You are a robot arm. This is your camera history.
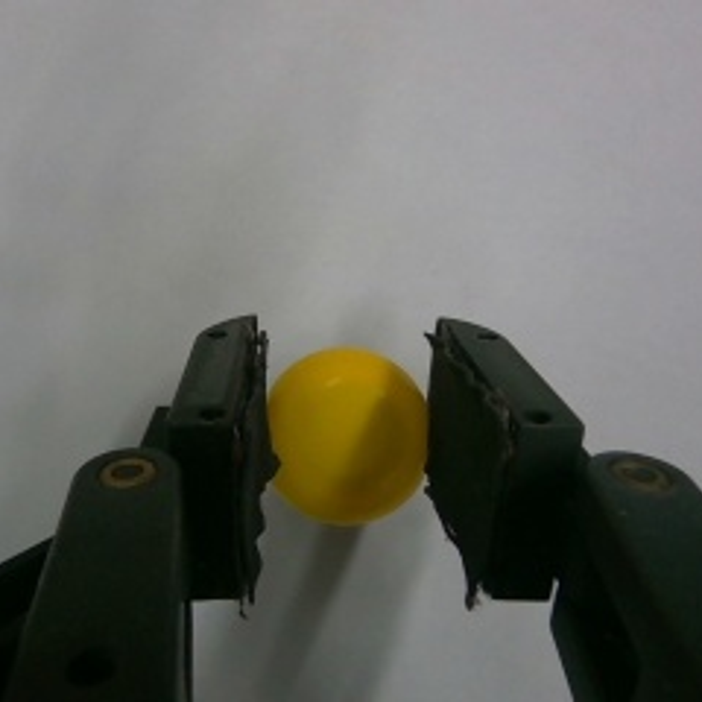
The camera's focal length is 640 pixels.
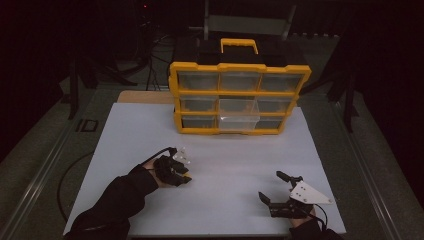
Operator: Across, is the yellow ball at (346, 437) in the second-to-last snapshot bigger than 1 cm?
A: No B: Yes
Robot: B
